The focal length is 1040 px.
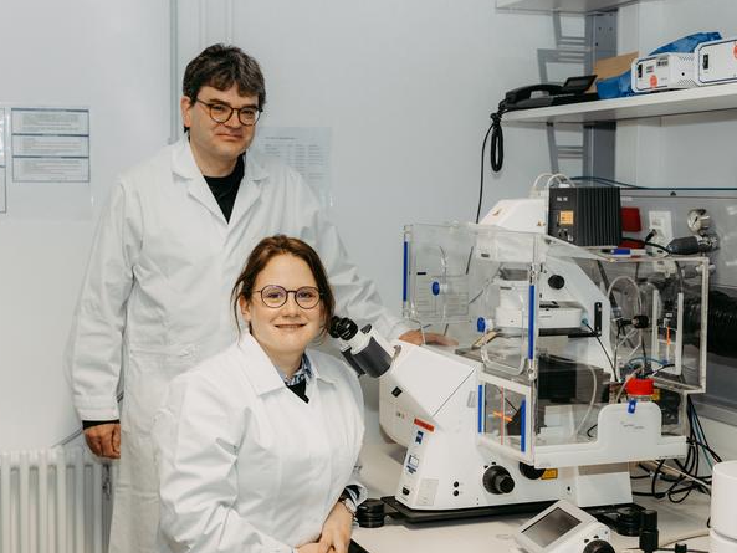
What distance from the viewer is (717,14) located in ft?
9.31

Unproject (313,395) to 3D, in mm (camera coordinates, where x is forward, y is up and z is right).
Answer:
(2040, -235, -108)

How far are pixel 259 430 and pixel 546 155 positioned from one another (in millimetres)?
1748

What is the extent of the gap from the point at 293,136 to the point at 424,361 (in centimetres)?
100

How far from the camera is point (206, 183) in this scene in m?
2.56

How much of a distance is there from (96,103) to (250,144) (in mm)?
483

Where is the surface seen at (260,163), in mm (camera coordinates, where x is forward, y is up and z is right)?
(2672, 292, -279)

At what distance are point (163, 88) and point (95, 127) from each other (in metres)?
0.22

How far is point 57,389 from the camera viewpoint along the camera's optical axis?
112 inches

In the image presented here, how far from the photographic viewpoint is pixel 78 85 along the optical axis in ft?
9.23

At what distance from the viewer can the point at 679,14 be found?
118 inches

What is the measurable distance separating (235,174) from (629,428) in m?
1.14

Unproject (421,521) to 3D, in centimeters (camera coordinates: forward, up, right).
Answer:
(223, -53, 12)

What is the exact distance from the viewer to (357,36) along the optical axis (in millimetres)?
3066

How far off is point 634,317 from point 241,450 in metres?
0.88

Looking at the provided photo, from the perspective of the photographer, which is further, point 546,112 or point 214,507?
point 546,112

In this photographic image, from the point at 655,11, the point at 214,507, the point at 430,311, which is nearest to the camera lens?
the point at 214,507

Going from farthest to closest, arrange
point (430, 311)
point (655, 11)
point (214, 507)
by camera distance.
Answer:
1. point (655, 11)
2. point (430, 311)
3. point (214, 507)

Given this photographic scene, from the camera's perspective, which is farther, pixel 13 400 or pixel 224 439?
pixel 13 400

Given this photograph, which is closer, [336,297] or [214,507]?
[214,507]

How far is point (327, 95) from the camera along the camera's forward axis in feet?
9.98

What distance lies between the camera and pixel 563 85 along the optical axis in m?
3.04

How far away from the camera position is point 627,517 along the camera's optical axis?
86.8 inches
